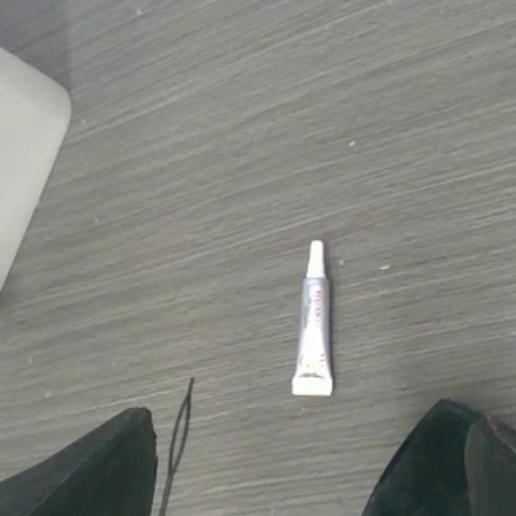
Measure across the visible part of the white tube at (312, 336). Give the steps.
Physical size ≈ 7.1 cm
Opposite edges: (312, 242), (312, 395)
Size in pixels = 395 - 242 = 153 px
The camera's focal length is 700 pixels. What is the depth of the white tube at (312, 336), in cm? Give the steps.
Depth = focal length · physical size / size in pixels = 700 · 7.1 / 153 = 32.5 cm
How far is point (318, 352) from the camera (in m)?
0.318
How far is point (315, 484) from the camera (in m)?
0.317
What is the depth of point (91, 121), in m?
0.402
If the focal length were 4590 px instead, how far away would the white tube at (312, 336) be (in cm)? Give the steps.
Depth = focal length · physical size / size in pixels = 4590 · 7.1 / 153 = 213.0 cm
